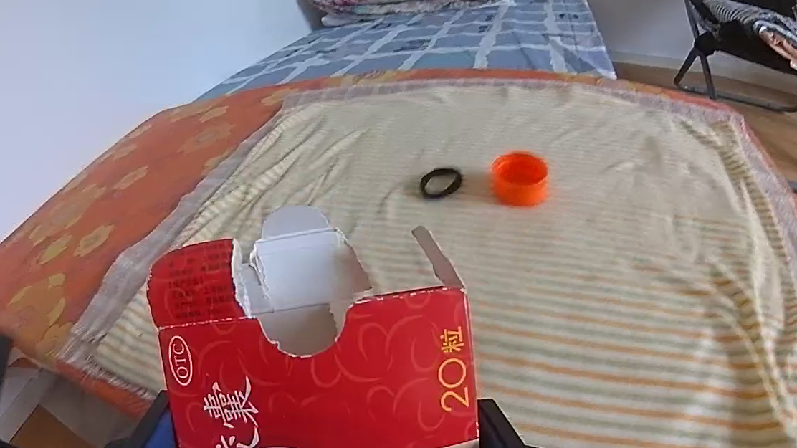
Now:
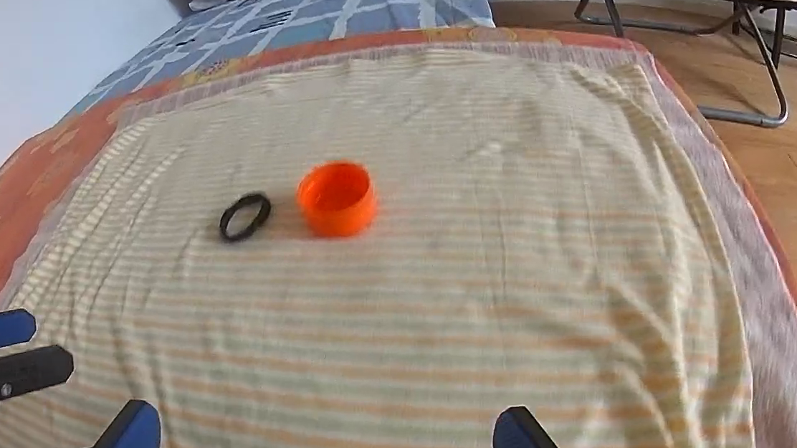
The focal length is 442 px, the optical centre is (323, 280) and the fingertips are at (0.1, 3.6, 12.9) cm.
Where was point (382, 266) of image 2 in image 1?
[554, 228]
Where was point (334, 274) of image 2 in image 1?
[519, 229]
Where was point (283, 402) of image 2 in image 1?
[491, 305]
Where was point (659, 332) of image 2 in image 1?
[746, 294]
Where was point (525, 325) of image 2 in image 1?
[657, 277]
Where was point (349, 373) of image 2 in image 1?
[539, 292]
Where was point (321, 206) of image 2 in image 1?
[510, 179]
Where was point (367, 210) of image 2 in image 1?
[542, 190]
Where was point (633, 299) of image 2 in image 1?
[727, 273]
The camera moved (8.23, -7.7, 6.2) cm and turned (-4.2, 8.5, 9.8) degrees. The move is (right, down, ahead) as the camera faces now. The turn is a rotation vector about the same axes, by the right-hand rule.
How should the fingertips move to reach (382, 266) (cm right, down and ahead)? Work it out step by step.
Same point in image 1: (554, 228)
Lens distortion: too large to triangulate
Depth by eye ≈ 24.7 cm
Right of the camera = (x − centre x) × depth / focal length = (382 − 323) × 24.7 / 442 = 3.3 cm
Down from the camera = (y − centre y) × depth / focal length = (266 − 280) × 24.7 / 442 = -0.8 cm
From the fingertips = (right, down, depth) − fingertips = (3.3, -0.8, 24.7) − (0.1, 3.6, 12.9) = (3.2, -4.4, 11.8) cm
Between the fingers? no
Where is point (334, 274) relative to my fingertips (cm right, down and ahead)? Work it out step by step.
Same point in image 1: (519, 229)
Lens distortion: too large to triangulate
Depth by eye ≈ 25.3 cm
Right of the camera = (x − centre x) × depth / focal length = (334 − 323) × 25.3 / 442 = 0.6 cm
Down from the camera = (y − centre y) × depth / focal length = (274 − 280) × 25.3 / 442 = -0.3 cm
From the fingertips = (right, down, depth) − fingertips = (0.6, -0.3, 25.3) − (0.1, 3.6, 12.9) = (0.5, -3.9, 12.4) cm
Between the fingers? no
